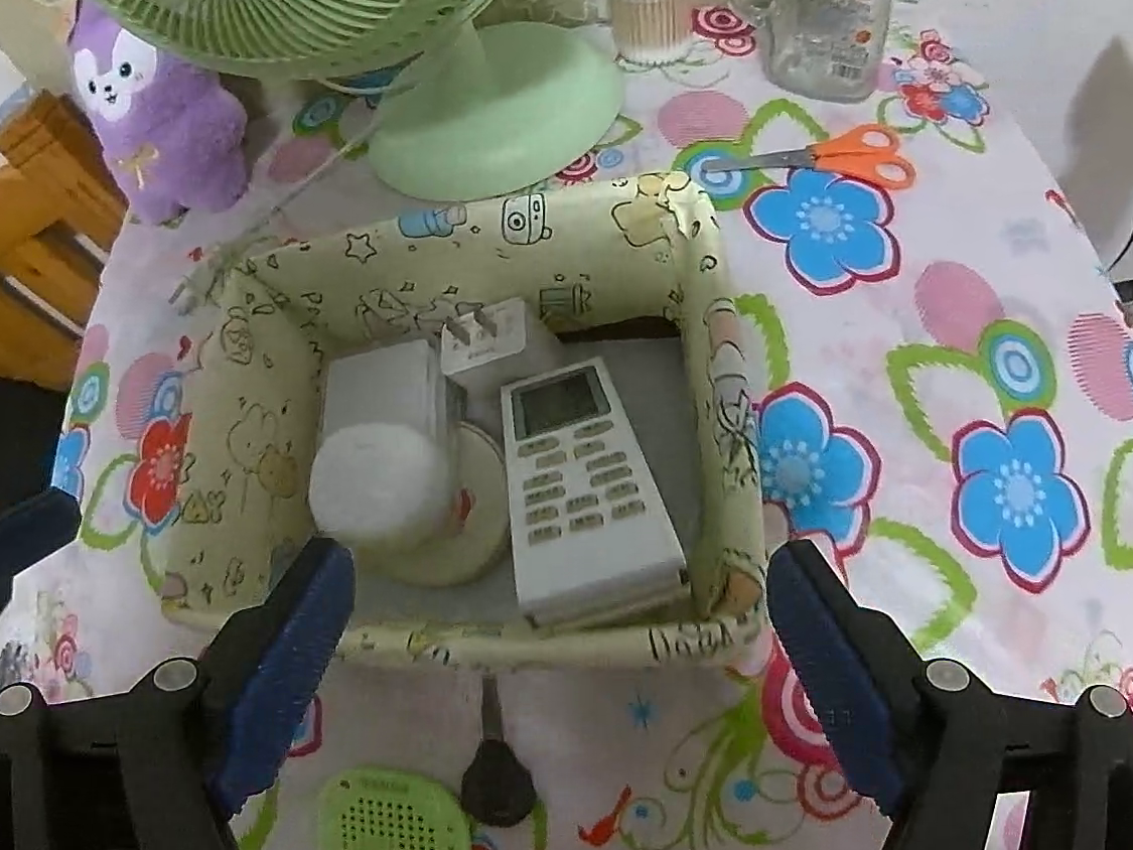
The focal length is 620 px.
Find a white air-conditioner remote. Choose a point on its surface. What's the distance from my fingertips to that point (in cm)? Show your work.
Where the fingertips would meet: at (564, 553), depth ≈ 12.9 cm
White air-conditioner remote: at (594, 537), depth ≈ 16.2 cm
Forward = object depth - fingertip depth = 16.2 - 12.9 = 3.3 cm
Right of the fingertips ≈ 0.8 cm
Down from the fingertips ≈ 0.5 cm
Straight-line distance = sqrt(forward^2 + right^2 + down^2) = sqrt(3.3^2 + 0.8^2 + 0.5^2) = 3.4 cm
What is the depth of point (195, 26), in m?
0.206
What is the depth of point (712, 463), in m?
0.187
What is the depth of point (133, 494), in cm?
31.8
